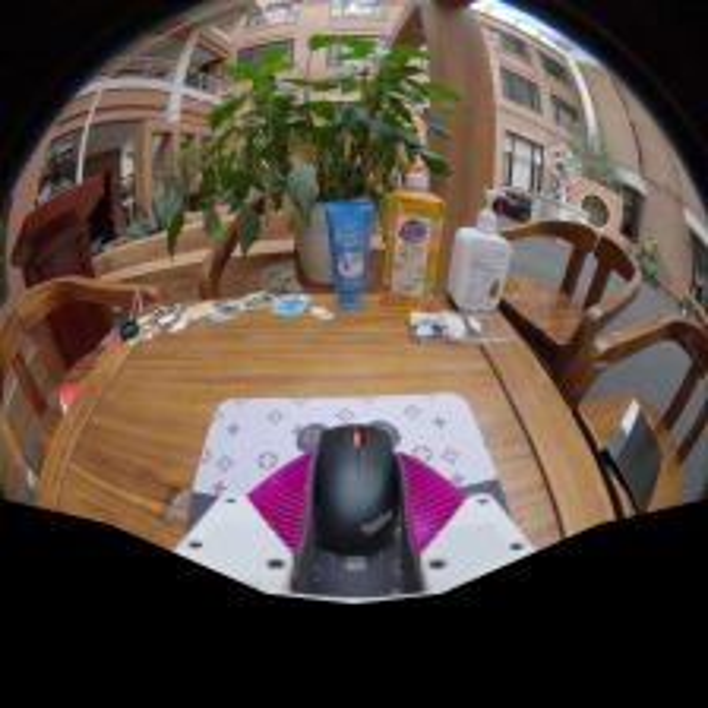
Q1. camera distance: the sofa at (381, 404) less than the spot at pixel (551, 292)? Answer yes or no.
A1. I can't see the sofa here.

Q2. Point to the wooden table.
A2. (191, 380)

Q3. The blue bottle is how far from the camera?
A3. Close to 364 mm.

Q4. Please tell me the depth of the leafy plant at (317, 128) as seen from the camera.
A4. The leafy plant at (317, 128) sits about 602 mm away.

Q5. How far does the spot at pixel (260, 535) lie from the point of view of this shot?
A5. The depth is 76 mm.

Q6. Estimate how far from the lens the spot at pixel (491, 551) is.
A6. Approximately 63 mm.

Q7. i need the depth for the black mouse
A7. Around 125 mm.

